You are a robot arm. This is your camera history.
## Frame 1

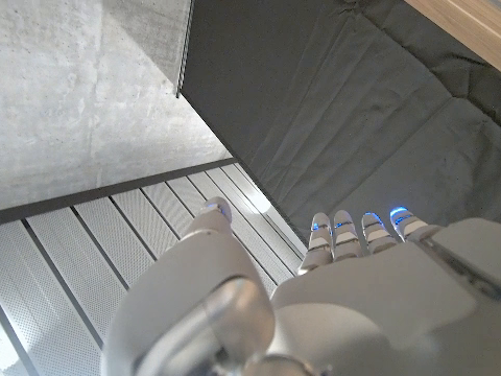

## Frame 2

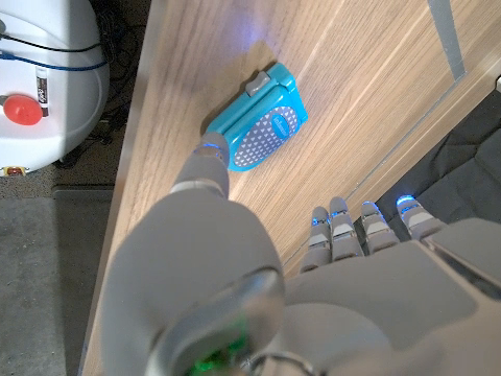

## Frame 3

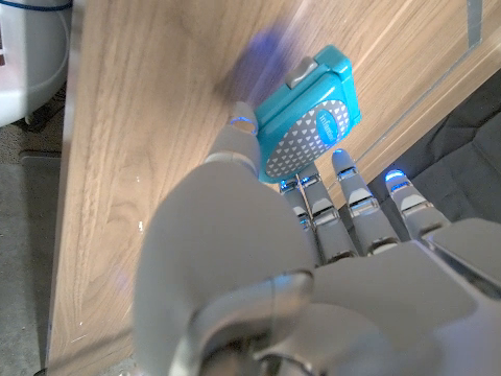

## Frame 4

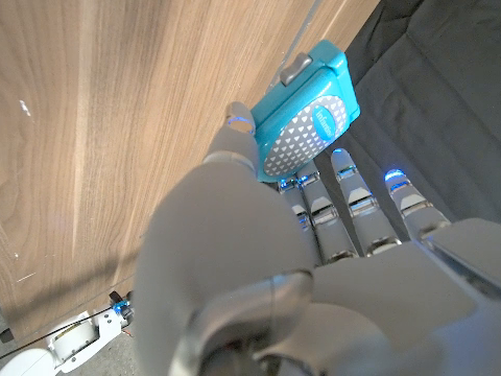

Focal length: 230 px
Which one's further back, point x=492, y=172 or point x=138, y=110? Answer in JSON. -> {"result": "point x=492, y=172"}
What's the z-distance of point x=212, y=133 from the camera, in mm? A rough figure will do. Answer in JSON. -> {"result_mm": 524}
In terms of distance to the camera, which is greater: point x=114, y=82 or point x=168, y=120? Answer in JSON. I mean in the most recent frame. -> {"result": "point x=168, y=120"}
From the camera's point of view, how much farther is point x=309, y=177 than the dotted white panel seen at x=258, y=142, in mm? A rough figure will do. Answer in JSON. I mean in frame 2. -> {"result_mm": 163}
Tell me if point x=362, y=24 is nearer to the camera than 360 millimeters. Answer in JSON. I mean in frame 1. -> {"result": false}
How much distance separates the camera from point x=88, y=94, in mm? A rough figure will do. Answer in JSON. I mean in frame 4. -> {"result_mm": 302}
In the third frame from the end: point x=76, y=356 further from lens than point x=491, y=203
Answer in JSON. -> {"result": true}
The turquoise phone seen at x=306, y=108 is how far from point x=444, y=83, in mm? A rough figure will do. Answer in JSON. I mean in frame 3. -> {"result_mm": 441}
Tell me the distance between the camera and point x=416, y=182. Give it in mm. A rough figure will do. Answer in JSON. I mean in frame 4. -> {"result_mm": 720}
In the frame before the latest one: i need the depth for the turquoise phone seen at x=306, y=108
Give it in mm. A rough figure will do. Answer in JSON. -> {"result_mm": 118}
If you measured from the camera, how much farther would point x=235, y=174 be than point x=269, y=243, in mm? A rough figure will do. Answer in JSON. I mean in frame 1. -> {"result_mm": 466}
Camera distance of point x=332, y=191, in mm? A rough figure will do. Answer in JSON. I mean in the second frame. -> {"result_mm": 446}
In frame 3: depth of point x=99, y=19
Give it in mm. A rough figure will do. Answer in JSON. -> {"result_mm": 125}
